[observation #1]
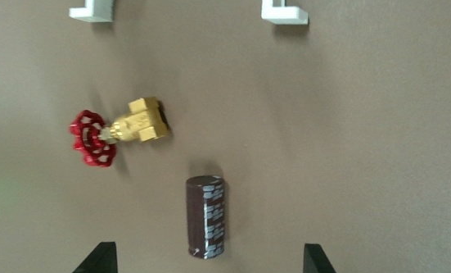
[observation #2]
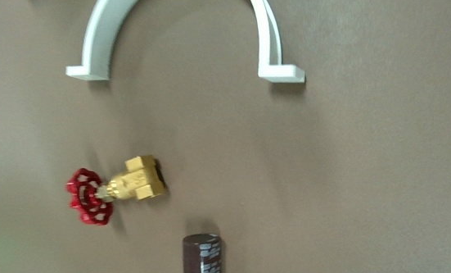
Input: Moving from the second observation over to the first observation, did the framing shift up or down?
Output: Down.
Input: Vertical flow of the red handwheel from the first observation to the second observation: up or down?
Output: Down.
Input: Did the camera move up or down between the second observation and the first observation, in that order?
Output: Down.
